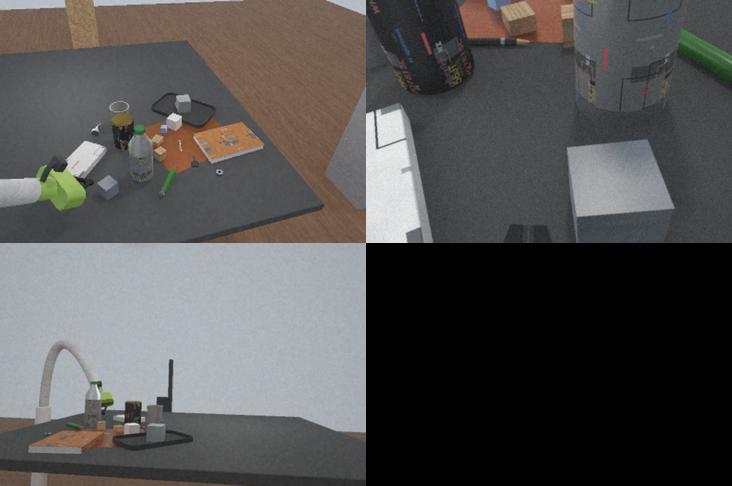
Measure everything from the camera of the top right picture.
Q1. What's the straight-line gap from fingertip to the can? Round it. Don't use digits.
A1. Eighteen centimetres.

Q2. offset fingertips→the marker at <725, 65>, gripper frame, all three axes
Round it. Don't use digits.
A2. Fifteen centimetres to the right, eight centimetres up, twelve centimetres forward.

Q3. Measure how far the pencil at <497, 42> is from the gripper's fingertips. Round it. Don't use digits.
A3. Twenty-four centimetres.

